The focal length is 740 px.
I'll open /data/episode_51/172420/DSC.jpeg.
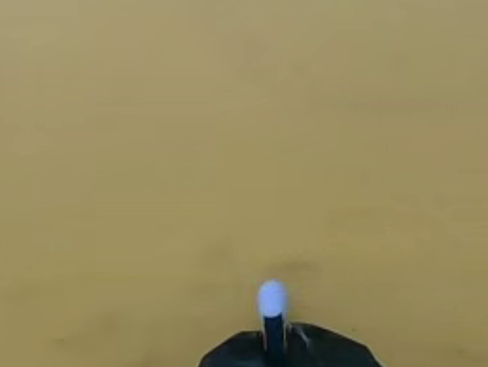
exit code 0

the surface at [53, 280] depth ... 10.9 centimeters.
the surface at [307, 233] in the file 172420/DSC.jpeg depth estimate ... 11.6 centimeters.
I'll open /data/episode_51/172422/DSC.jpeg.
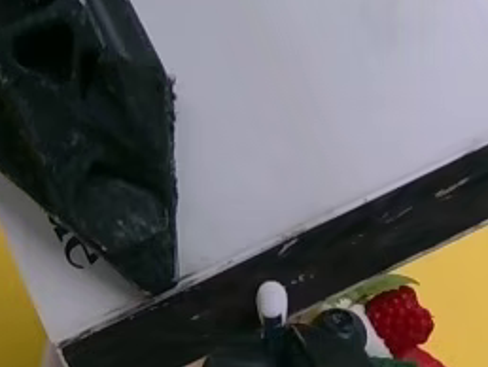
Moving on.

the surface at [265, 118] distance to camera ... 11.4 centimeters.
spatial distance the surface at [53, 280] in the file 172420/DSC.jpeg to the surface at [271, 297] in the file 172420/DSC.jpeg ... 3.3 centimeters.
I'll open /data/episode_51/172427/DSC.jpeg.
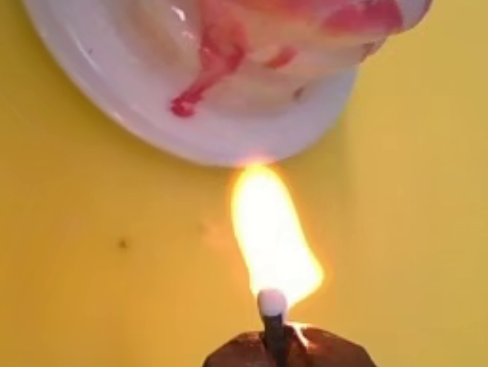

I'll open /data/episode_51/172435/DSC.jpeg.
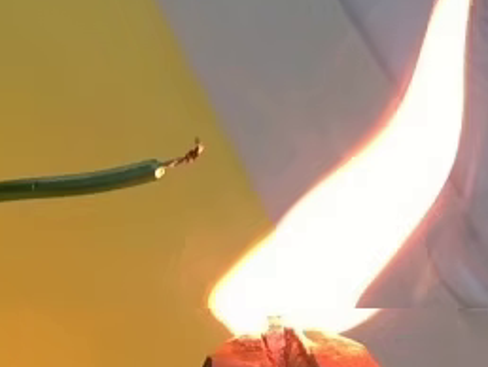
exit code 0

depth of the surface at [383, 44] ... 63.9 centimeters.
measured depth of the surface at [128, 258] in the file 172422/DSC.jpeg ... 10.4 centimeters.
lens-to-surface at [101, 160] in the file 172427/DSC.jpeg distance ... 20.3 centimeters.
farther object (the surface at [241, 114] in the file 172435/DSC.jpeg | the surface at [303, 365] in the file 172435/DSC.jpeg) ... The surface at [241, 114] in the file 172435/DSC.jpeg.
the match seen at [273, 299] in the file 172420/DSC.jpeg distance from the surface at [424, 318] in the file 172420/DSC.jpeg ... 2.1 centimeters.
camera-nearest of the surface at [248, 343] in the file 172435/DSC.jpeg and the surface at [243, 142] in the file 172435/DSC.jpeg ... The surface at [248, 343] in the file 172435/DSC.jpeg.
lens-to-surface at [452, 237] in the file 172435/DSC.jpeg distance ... 50.4 centimeters.
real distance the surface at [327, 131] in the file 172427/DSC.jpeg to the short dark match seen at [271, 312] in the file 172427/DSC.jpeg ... 15.6 centimeters.
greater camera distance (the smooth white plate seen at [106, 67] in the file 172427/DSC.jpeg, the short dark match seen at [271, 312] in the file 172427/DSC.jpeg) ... The smooth white plate.
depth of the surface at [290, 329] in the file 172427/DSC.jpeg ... 9.5 centimeters.
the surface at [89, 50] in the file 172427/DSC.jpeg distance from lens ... 19.7 centimeters.
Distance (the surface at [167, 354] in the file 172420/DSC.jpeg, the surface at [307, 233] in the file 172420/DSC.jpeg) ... 3.1 centimeters.
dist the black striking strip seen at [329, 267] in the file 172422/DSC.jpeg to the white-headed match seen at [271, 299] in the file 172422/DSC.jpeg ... 1.2 centimeters.
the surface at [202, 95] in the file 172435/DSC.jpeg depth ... 40.5 centimeters.
